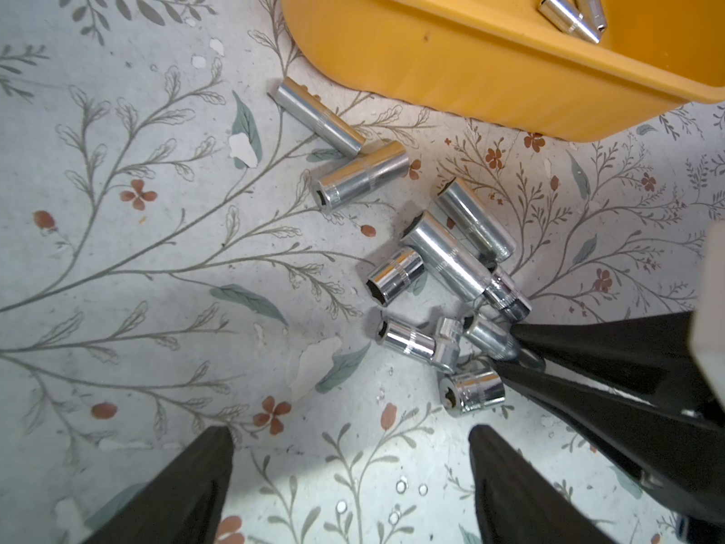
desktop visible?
Yes.
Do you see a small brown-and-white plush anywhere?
No.
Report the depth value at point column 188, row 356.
Around 122 mm.
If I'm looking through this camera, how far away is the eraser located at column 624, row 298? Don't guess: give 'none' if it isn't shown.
none
